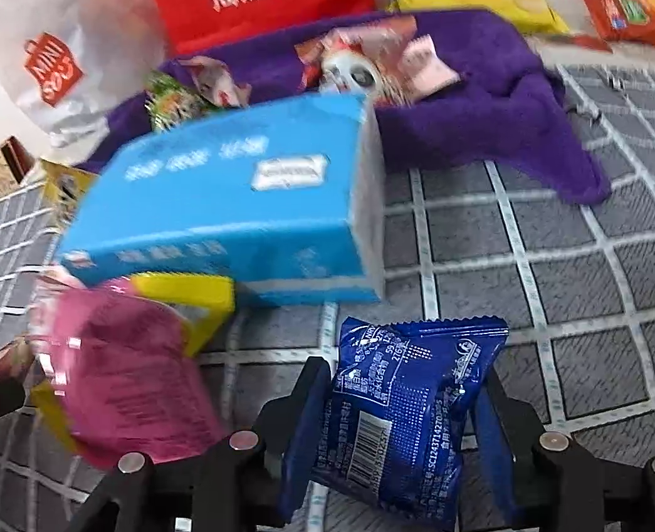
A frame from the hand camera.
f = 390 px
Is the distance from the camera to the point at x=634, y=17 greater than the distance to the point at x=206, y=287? yes
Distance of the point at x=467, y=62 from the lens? 25.6 cm.
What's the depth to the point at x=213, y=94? Estimated at 26.9 cm.
